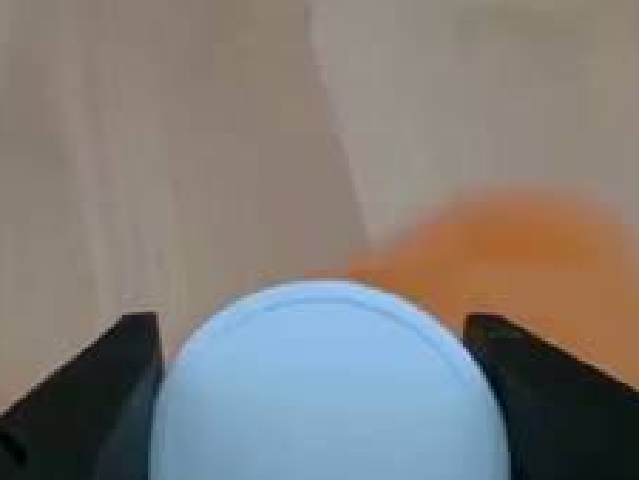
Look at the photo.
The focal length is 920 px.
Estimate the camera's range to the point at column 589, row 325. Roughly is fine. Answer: ~0.24 meters
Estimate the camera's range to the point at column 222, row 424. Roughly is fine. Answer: ~0.09 meters
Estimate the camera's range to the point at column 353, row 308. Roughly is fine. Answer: ~0.10 meters
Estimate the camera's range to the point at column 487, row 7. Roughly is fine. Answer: ~0.29 meters
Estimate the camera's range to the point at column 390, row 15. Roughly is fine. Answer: ~0.28 meters
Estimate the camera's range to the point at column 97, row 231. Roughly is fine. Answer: ~0.23 meters
